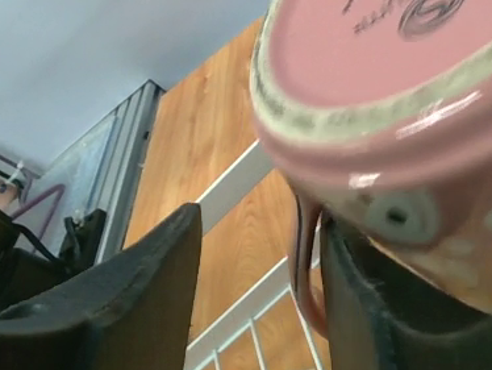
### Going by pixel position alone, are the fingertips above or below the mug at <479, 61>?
below

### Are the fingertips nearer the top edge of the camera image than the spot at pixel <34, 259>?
yes

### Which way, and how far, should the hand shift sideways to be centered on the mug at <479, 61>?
right: 3.2 centimeters

